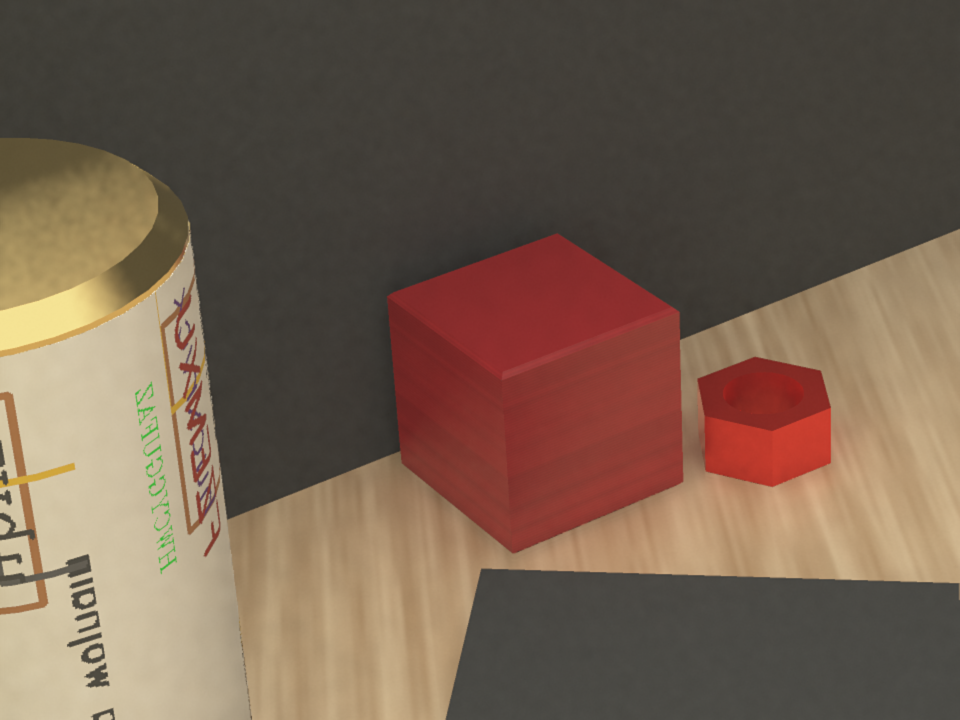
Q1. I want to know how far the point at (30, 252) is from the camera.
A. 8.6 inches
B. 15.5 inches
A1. B

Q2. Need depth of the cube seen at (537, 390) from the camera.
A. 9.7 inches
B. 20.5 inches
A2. B

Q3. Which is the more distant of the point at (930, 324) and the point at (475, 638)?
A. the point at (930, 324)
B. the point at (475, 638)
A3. A

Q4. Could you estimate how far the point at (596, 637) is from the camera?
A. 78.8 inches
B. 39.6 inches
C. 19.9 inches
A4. C

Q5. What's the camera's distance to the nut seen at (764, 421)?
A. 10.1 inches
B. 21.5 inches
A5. B

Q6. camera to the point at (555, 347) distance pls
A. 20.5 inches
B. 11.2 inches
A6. A

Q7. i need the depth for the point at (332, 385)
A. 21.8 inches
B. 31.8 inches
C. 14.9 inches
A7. A

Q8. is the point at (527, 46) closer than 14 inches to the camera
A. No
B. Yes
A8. A

